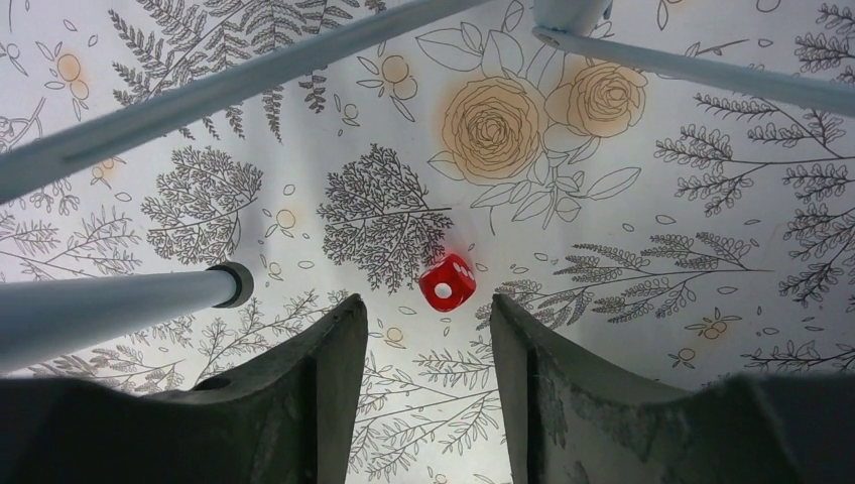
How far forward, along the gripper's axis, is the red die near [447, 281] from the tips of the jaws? 0.7in
